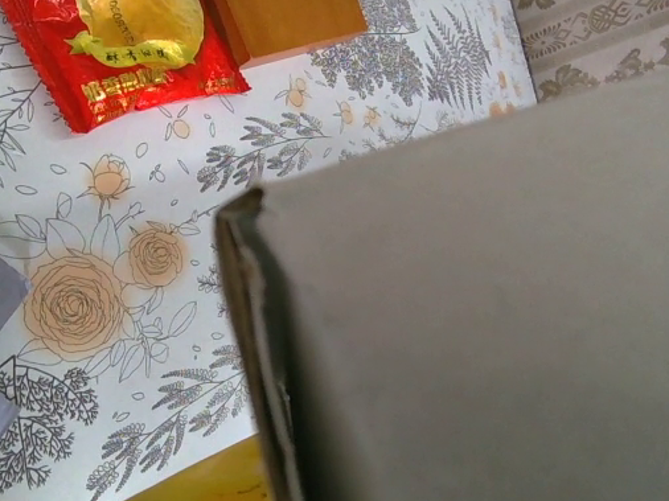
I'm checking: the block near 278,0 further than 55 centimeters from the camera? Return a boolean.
false
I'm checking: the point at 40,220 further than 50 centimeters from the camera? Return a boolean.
false
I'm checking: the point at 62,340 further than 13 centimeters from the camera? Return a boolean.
true
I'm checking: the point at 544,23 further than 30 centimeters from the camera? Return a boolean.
true
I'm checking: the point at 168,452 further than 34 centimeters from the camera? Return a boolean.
false
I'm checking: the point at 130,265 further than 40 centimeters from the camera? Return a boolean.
false
